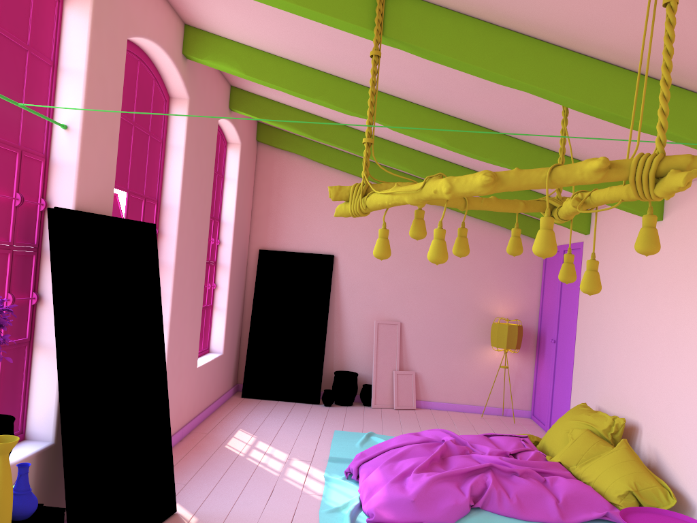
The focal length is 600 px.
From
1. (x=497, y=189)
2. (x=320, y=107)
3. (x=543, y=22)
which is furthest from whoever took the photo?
(x=320, y=107)

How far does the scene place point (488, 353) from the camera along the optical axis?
912 cm

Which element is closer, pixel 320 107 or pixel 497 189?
pixel 497 189

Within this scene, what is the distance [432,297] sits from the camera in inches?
361

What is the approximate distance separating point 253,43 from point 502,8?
2.83m

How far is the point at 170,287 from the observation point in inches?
233

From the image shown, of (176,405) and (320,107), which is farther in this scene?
(320,107)

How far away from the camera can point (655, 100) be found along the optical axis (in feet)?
11.4

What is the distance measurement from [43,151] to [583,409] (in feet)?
17.7

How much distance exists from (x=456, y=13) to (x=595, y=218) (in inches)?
57.7

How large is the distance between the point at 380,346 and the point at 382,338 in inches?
5.1

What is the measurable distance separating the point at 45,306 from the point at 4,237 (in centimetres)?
57

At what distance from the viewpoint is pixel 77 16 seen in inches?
153

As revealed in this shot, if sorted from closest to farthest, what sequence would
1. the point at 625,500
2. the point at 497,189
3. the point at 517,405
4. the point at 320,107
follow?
1. the point at 497,189
2. the point at 625,500
3. the point at 320,107
4. the point at 517,405

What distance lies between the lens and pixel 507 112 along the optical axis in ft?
16.1

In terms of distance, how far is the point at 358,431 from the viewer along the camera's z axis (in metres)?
7.49

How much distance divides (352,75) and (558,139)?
1.86 m

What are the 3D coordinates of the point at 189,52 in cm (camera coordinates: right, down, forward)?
(-148, -200, 561)

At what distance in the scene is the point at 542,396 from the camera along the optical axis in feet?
28.4

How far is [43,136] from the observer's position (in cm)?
383

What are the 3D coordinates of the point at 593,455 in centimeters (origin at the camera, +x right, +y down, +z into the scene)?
(217, 166, 534)

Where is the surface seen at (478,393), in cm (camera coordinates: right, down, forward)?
(196, 188, 912)

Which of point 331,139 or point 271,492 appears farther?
point 331,139
